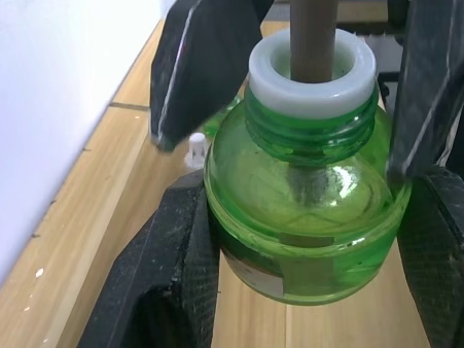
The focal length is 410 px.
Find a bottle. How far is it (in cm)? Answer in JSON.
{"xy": [307, 213], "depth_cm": 6.9}
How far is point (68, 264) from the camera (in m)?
0.285
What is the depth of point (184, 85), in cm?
8.2
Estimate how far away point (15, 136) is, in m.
0.340
